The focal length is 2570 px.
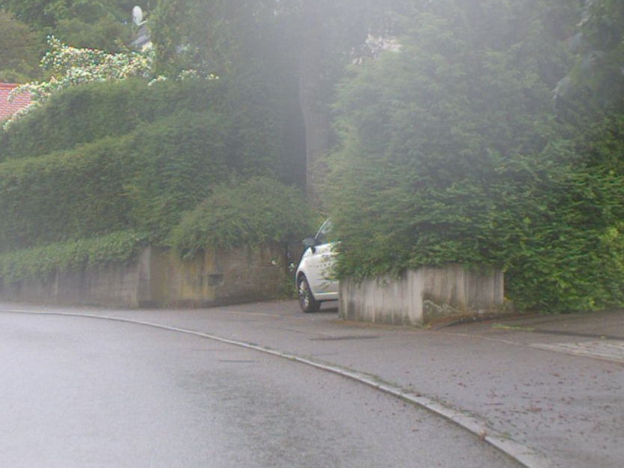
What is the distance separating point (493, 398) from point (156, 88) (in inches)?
1477

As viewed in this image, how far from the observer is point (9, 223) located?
6192 centimetres

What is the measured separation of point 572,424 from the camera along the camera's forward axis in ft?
47.9

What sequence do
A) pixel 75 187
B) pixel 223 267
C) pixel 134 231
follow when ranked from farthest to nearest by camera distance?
pixel 75 187, pixel 134 231, pixel 223 267

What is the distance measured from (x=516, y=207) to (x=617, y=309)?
5.89 ft

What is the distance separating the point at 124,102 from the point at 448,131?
27081mm

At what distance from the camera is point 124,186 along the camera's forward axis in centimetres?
5246

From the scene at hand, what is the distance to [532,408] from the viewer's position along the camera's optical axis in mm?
15941

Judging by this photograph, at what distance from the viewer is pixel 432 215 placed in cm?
3020

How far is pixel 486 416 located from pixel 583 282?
15.6 metres

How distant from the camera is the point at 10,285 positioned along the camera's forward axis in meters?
60.6

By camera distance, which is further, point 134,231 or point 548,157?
point 134,231

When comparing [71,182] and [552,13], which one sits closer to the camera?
[552,13]

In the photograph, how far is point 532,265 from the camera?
30.4 m

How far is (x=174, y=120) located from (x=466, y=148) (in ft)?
62.4

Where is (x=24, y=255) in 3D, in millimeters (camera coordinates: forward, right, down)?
(58440, -6558, 490)

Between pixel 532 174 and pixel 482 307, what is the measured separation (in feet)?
5.52

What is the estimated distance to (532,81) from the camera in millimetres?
30187

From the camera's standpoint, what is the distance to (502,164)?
30.1 meters

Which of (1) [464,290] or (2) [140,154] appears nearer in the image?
(1) [464,290]

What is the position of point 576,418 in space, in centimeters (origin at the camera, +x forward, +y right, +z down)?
(1513, 154, 107)

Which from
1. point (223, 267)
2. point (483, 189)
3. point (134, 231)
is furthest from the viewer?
point (134, 231)

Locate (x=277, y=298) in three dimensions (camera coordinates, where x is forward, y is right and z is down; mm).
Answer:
(45387, -596, 1127)
